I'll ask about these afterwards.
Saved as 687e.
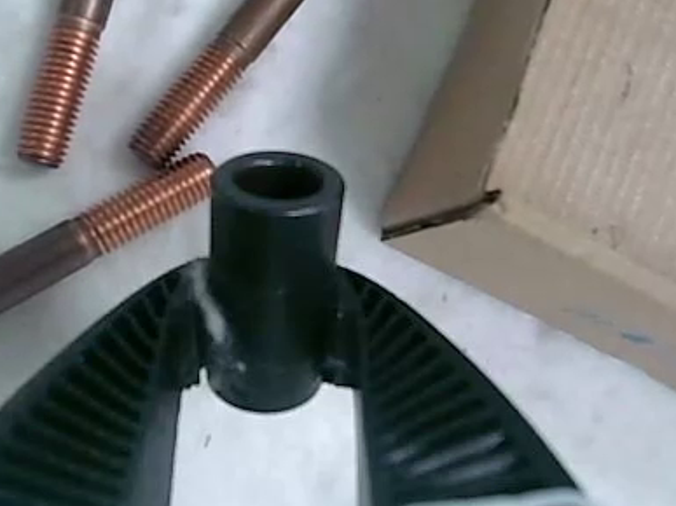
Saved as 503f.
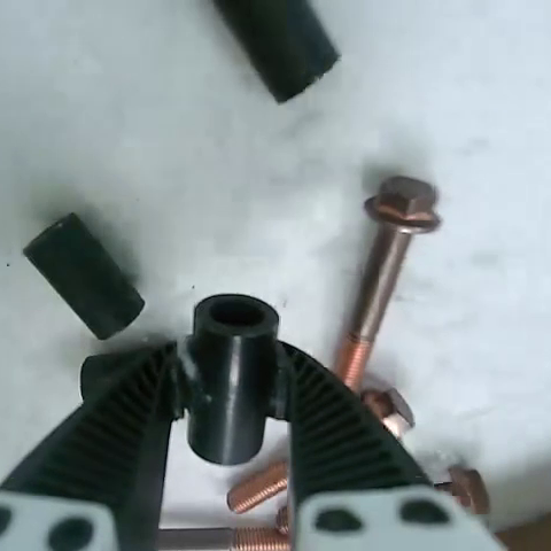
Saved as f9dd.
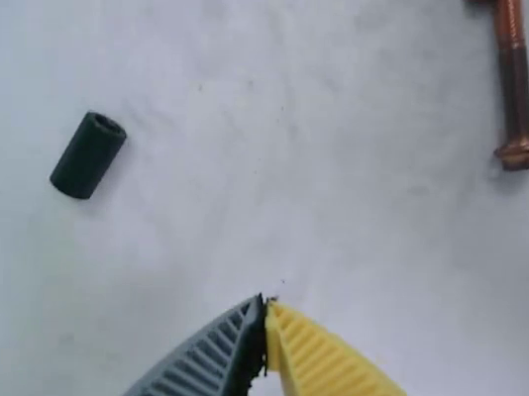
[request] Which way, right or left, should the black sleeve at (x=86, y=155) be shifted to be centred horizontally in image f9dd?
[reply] right
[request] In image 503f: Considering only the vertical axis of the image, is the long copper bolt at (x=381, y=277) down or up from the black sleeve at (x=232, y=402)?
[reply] up
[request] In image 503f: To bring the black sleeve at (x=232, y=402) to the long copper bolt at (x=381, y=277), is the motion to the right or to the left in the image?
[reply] right
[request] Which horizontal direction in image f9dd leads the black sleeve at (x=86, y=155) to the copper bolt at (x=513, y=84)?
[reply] right
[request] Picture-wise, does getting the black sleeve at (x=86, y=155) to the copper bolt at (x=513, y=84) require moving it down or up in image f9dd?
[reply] up
